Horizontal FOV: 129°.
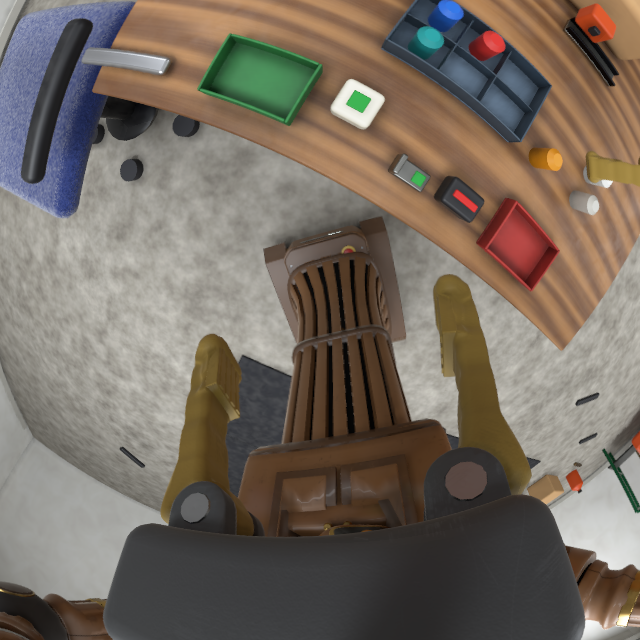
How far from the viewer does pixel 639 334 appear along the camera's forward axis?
1.298m

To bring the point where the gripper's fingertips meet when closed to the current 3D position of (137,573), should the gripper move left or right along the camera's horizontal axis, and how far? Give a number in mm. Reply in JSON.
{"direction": "left", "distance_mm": 40}

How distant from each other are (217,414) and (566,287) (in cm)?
57.4

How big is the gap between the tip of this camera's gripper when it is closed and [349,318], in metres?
0.621

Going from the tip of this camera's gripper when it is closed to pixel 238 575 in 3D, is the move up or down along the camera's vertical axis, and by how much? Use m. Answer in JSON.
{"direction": "down", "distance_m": 0.037}

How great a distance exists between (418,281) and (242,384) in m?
1.050

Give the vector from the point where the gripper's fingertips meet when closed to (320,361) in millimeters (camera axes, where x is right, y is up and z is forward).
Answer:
(-3, -88, 497)

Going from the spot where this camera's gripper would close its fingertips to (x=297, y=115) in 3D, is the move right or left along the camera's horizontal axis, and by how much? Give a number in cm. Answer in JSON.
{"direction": "left", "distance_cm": 3.2}

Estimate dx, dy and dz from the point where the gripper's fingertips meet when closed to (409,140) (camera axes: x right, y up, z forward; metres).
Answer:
(0.107, 0.228, 0.158)

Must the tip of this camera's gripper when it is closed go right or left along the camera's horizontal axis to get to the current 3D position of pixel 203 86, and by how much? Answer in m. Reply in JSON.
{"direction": "left", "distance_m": 0.144}

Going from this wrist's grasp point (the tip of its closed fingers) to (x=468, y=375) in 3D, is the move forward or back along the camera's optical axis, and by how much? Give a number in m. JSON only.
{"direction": "back", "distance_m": 0.062}

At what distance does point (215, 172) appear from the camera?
3.175 ft

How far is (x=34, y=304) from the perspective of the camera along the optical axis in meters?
1.288

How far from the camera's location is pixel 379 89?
10.31 inches

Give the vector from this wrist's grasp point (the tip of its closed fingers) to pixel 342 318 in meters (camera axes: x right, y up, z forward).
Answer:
(0.059, 0.009, 0.666)

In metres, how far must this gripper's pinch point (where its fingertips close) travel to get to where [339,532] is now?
0.256

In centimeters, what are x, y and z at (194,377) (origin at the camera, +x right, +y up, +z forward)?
(-5.5, -2.5, 11.5)

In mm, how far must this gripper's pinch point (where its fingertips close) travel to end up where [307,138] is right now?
280

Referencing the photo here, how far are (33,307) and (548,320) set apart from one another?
2.646 meters

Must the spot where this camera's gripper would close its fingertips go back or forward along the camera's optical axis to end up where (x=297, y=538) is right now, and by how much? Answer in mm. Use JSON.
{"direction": "back", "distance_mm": 96}
